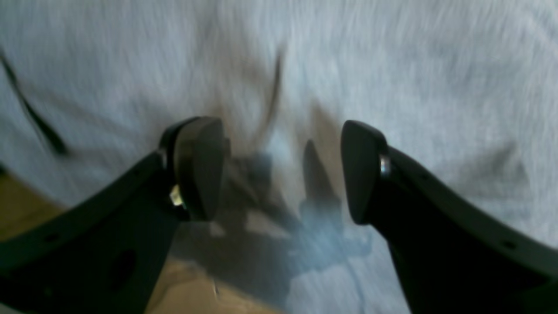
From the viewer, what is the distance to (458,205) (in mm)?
60

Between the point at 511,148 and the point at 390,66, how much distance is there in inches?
4.18

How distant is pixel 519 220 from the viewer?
0.583 feet

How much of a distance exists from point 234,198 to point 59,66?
0.158 m

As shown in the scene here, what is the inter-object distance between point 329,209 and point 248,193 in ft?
0.207

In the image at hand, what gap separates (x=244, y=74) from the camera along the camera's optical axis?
0.166m

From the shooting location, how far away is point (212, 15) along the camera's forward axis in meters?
0.158

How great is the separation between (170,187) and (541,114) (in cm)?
23.7

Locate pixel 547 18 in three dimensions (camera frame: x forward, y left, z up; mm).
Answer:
(149, -172, 89)

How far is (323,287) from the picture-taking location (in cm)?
19.5

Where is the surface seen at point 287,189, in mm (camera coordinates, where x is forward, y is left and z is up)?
(181, -6, -24)

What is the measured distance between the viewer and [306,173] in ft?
0.583

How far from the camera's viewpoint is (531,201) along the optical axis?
17.5 centimetres

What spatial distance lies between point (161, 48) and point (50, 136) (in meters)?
0.112

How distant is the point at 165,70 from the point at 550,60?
263 mm

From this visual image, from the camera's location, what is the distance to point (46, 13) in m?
0.163

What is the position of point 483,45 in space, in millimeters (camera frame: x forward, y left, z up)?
(157, -136, 75)

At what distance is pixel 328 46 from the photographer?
161 millimetres
